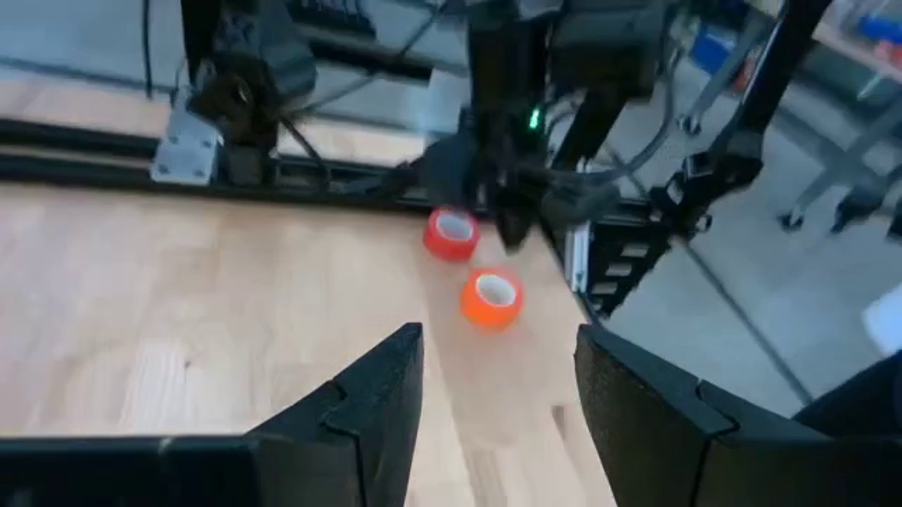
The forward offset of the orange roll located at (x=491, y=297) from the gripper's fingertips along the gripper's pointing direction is 12.8in.
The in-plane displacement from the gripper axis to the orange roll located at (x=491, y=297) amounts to 1.0in right and 5.5in down.
